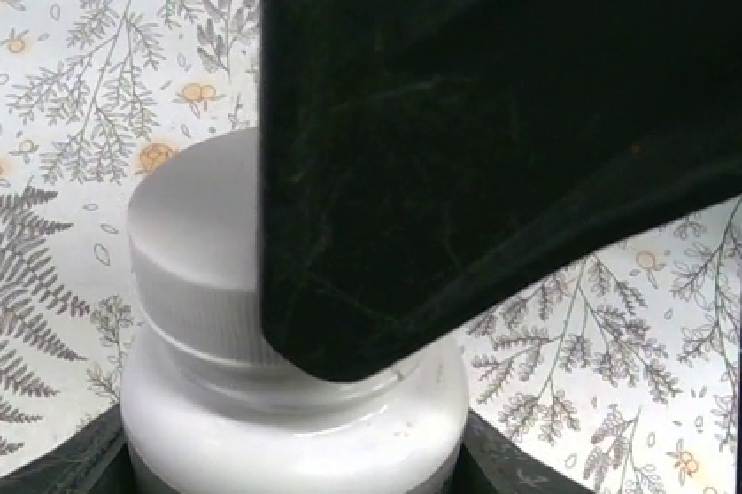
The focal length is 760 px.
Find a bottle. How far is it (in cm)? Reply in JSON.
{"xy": [293, 464], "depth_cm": 9.3}
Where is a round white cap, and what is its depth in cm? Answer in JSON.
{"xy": [193, 204], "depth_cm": 9.1}
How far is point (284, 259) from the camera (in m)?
0.068
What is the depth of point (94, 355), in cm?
32.7
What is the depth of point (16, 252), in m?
0.345
